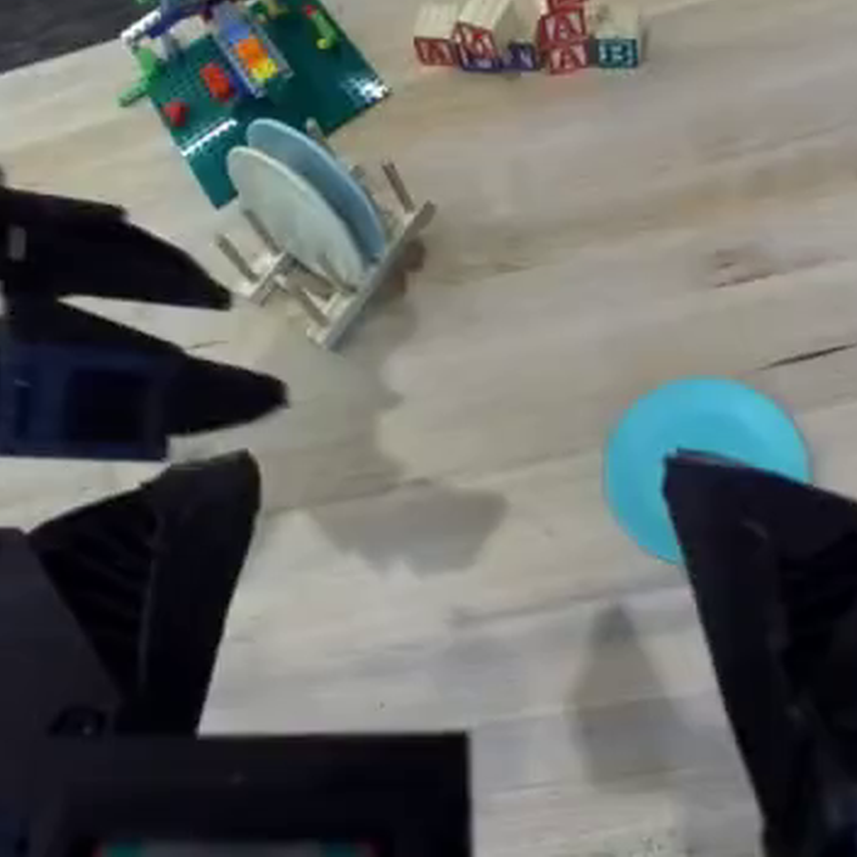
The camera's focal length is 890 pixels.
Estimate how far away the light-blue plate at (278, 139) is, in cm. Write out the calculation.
True size ≈ 10.7 cm
Edges: (261, 120), (386, 243)
Size in pixels = √((386 - 261)² + (243 - 120)²) = 175 px
Distance from the camera = focal length · true size / size in pixels = 890 · 10.7 / 175 = 54.4 cm
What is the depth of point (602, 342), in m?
0.571
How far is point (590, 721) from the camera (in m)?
0.494
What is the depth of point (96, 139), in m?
0.737
